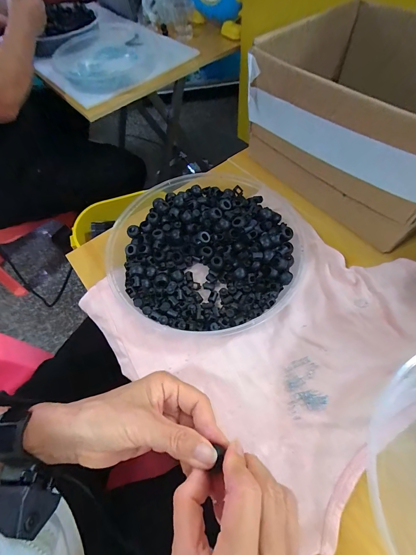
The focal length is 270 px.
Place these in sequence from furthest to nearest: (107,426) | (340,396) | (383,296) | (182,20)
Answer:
(182,20)
(383,296)
(340,396)
(107,426)

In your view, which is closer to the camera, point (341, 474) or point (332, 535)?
point (332, 535)

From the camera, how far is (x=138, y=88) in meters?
0.586

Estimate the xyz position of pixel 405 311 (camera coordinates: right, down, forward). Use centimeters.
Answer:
(21.7, 3.7, 29.3)

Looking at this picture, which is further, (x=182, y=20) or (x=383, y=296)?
(x=182, y=20)

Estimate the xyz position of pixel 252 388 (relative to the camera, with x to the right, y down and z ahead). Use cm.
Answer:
(4.5, 11.1, 26.8)

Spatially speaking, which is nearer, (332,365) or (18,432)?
(18,432)

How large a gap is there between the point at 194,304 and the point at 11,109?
557 millimetres

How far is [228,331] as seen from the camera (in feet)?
0.884

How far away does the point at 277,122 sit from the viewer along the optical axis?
35.6 cm

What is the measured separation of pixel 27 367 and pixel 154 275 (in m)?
0.254

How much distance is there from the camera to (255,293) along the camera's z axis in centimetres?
31.2

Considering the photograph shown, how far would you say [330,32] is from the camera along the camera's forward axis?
0.384 m

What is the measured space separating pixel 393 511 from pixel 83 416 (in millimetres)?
258

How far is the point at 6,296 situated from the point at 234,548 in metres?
1.078

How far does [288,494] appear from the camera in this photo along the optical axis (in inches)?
6.79

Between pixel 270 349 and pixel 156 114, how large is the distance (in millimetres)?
1625

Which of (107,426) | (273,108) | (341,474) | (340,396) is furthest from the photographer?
(273,108)

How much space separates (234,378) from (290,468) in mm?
87

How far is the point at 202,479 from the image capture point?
192mm

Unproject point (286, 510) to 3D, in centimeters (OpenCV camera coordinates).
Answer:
(4.8, 14.2, 16.3)

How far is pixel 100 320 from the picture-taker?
323 millimetres

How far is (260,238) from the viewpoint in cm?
31.9
